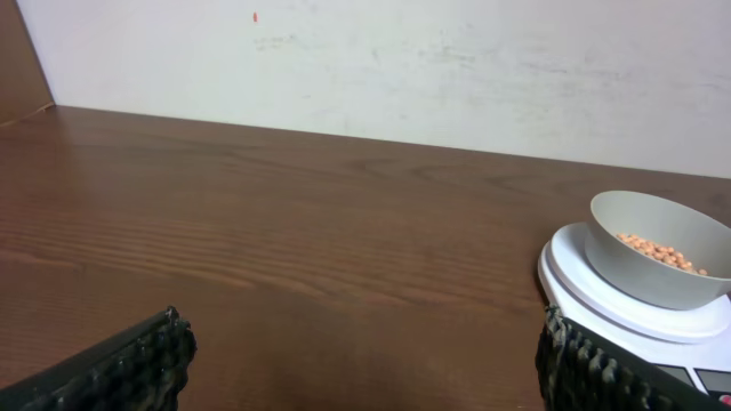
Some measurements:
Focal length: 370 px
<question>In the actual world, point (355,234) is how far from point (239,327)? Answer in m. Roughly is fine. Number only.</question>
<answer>0.15</answer>
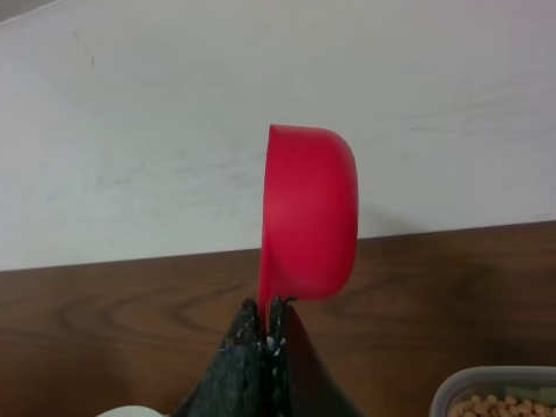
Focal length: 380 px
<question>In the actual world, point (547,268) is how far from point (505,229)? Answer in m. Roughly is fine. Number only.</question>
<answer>0.06</answer>
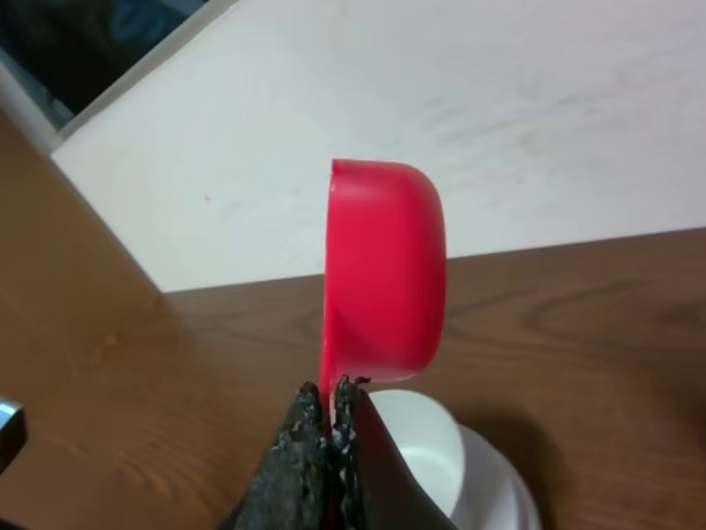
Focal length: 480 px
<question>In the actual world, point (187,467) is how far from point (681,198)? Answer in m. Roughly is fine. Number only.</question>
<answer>0.53</answer>
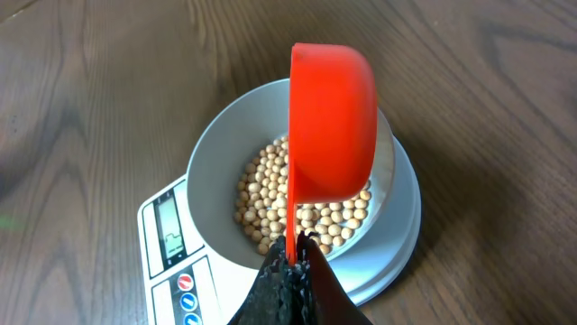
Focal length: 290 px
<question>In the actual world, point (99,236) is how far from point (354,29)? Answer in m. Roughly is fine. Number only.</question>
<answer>0.34</answer>
